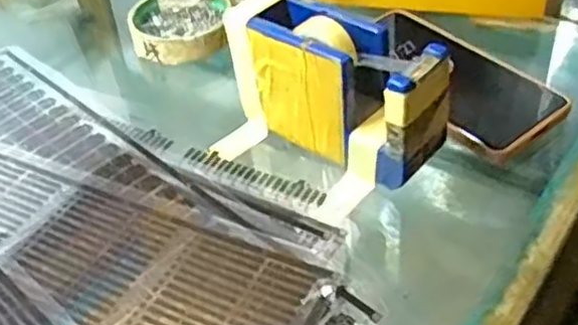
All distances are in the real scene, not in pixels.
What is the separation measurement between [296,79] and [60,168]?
168 mm

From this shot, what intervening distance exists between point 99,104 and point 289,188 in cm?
17.1

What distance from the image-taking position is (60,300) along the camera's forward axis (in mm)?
370

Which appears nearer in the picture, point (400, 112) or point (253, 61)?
point (400, 112)

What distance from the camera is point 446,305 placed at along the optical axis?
1.824 feet

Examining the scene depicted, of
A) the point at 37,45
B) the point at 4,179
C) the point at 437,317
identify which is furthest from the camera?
the point at 37,45

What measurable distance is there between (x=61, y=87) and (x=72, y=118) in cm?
4.2

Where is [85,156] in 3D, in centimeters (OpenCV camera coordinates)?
(-13.6, -0.4, 45.8)

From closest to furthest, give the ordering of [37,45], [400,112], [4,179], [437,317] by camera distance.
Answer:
[400,112], [4,179], [437,317], [37,45]

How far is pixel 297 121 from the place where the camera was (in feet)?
1.414

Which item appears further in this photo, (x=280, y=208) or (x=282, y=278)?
(x=280, y=208)

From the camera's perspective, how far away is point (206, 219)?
40.4cm

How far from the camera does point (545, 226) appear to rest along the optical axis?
15.20 inches

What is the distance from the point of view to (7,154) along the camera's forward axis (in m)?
0.467

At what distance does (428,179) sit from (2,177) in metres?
0.384

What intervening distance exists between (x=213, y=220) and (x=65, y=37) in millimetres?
550

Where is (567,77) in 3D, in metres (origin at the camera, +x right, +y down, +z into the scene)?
(0.222, -0.067, 0.545)

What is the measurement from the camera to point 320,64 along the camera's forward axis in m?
0.386

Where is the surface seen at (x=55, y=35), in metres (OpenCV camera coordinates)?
(-0.282, -0.153, 0.830)

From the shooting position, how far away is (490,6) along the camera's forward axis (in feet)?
1.772

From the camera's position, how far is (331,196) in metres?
0.412

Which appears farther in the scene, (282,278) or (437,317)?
(437,317)

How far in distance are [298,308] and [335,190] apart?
88 mm
